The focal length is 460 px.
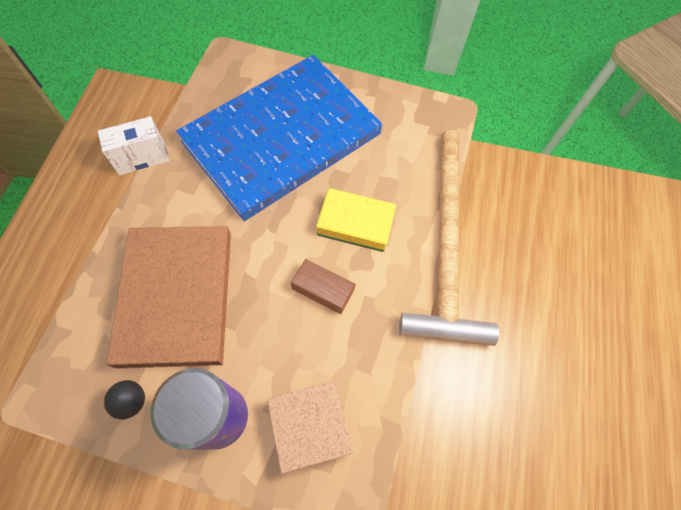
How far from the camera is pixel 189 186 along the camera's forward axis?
613 mm

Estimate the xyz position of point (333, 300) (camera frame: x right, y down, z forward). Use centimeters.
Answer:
(-0.8, 5.2, 53.2)

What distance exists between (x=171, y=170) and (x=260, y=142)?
0.417 feet

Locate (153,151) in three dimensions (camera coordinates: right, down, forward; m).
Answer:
(-0.245, -0.136, 0.598)

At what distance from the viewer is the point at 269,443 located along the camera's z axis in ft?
1.61

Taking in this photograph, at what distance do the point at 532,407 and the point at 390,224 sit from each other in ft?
0.87

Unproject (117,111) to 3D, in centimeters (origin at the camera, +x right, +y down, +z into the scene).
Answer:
(-32.1, -20.7, 65.8)

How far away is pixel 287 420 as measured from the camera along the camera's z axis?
1.557 ft

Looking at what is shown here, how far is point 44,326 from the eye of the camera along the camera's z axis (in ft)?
1.75

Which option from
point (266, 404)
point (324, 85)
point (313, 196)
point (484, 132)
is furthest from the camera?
point (484, 132)

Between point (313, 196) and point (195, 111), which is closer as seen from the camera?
point (313, 196)

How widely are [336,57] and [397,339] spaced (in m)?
1.48

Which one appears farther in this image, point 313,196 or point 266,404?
point 313,196

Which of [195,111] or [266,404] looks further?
[195,111]

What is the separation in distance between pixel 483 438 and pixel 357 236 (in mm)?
268

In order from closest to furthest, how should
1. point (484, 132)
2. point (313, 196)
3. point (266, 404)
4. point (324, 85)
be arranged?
point (266, 404)
point (313, 196)
point (324, 85)
point (484, 132)

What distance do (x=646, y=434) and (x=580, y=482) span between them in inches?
3.82

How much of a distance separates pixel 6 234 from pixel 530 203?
68.3 cm

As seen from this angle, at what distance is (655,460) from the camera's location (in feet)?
1.64

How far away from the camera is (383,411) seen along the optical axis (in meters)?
0.51

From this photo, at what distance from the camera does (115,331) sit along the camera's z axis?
19.98 inches

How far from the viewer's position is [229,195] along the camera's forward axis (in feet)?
1.91

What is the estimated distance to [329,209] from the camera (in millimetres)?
575
